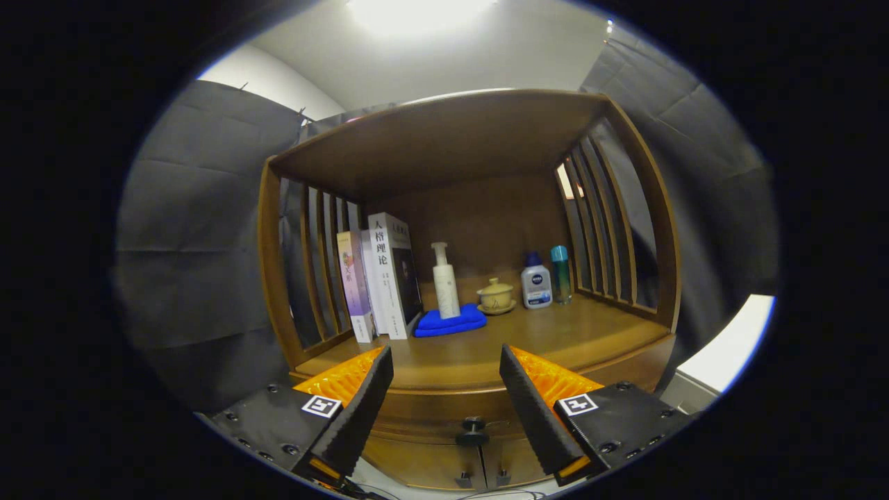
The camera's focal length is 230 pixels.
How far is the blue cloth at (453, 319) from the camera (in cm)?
43.3
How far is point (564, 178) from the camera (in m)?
0.490
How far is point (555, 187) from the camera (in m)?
0.536
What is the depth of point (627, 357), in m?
0.176
